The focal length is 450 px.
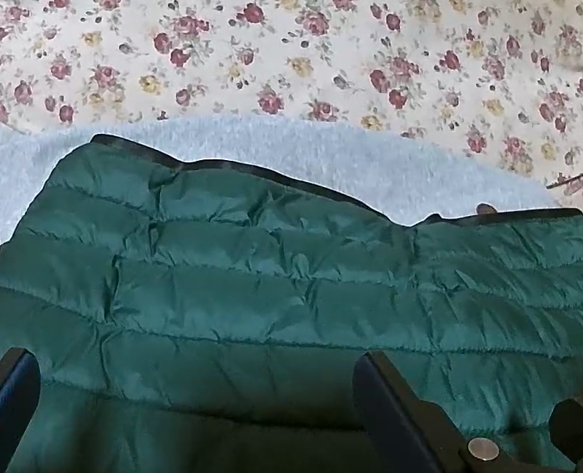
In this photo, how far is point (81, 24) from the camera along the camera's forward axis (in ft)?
1.552

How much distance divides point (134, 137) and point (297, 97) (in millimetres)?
186

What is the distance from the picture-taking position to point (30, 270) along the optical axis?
0.638 ft

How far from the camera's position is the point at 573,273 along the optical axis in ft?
0.938

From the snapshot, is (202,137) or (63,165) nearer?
(63,165)

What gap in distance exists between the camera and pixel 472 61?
52.7cm

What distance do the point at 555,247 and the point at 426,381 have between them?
20.4 cm

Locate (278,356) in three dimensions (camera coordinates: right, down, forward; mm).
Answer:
(-4, 49, 181)

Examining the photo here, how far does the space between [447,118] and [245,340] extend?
0.429 meters

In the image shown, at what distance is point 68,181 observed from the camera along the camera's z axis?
9.75 inches

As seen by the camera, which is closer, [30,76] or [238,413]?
[238,413]

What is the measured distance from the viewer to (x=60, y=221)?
22.6 centimetres

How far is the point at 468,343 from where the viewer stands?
0.196 m

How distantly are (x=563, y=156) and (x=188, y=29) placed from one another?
0.513 meters

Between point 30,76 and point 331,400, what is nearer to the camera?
point 331,400

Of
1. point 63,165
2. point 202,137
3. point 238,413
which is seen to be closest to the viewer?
point 238,413

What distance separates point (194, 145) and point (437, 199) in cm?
26.6

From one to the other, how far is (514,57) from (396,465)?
61.1 cm

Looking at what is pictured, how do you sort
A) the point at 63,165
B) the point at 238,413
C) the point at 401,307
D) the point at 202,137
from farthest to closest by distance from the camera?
1. the point at 202,137
2. the point at 63,165
3. the point at 401,307
4. the point at 238,413

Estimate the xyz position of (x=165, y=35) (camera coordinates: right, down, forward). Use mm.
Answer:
(-138, -237, 474)

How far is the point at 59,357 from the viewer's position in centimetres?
16.3

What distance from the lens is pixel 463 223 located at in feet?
1.068

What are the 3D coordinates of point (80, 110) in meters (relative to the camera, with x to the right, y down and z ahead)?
(-0.239, -0.150, 0.466)
